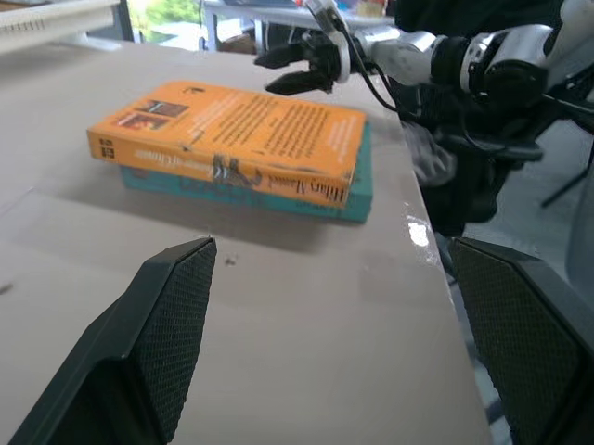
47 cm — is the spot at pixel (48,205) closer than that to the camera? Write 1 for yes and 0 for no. 1
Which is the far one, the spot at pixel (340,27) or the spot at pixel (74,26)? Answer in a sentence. Between the spot at pixel (74,26) and the spot at pixel (340,27), the one that lies farther from the camera is the spot at pixel (74,26).
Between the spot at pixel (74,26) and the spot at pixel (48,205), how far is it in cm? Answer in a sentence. The spot at pixel (48,205) and the spot at pixel (74,26) sit about 42.2 cm from each other.
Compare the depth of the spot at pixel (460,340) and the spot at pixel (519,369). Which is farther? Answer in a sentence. Of the spot at pixel (460,340) and the spot at pixel (519,369), the more distant from the viewpoint is the spot at pixel (460,340).
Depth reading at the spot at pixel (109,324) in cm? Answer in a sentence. Along the camera's viewing axis, the spot at pixel (109,324) is 6.2 cm out.
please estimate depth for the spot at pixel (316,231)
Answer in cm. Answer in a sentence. The spot at pixel (316,231) sits 32.2 cm from the camera.
